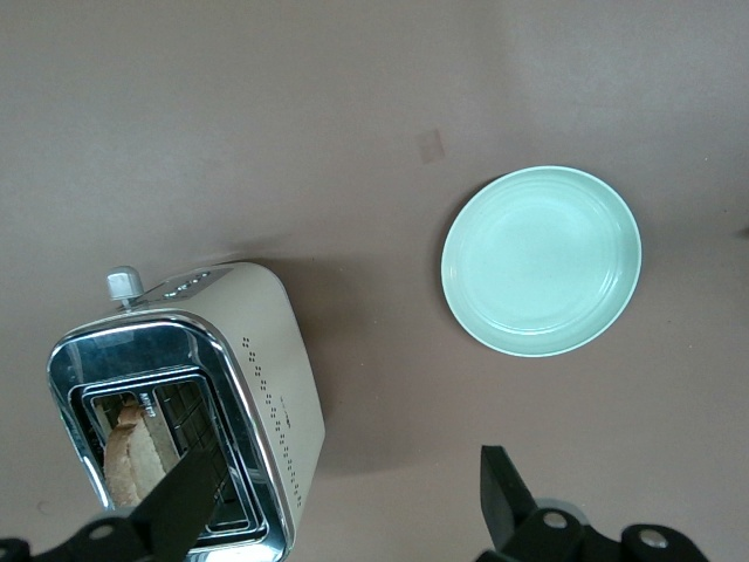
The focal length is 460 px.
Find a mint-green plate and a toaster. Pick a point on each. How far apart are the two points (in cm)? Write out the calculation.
Mint-green plate: pixel (542, 256), depth ≈ 47.3 cm
Toaster: pixel (201, 350), depth ≈ 32.8 cm
Difference in the image plane ≈ 30.9 cm
Depth difference = 47.3 − 32.8 = 14.5 cm
Distance = √(difference in the image plane² + depth difference²) = √(30.9² + 14.5²) = 34.1 cm
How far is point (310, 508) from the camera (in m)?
0.59
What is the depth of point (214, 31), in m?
0.43
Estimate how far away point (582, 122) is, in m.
0.44
